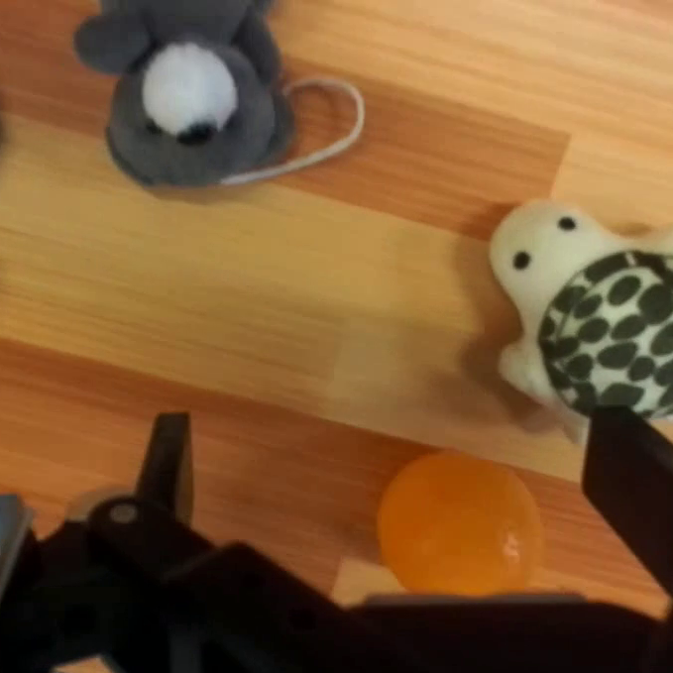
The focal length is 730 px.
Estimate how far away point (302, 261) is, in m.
0.20
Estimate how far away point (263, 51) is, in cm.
16.2
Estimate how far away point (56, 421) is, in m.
0.22
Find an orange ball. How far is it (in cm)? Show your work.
Location: (457, 518)
Endpoints: (378, 524), (539, 524)
Size in pixels = 539 - 378 = 161 px
Real size ≈ 4.4 cm
Distance = focal length * real size / size in pixels = 730 * 4.4 / 161 = 20.0 cm
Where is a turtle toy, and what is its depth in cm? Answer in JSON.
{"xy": [642, 308], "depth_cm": 17.1}
